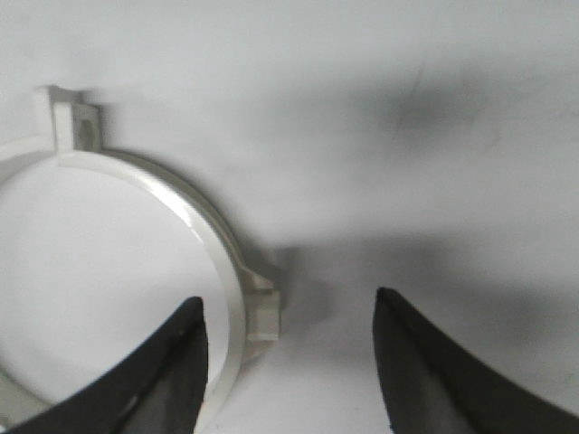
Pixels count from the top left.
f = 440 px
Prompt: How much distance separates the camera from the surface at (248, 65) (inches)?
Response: 6.3

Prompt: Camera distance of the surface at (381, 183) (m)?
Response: 0.165

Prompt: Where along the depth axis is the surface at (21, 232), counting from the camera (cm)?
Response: 17.1

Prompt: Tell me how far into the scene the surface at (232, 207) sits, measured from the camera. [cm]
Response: 16.9

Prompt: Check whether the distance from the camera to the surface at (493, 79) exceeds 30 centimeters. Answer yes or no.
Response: no

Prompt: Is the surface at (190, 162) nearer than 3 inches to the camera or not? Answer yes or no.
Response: no

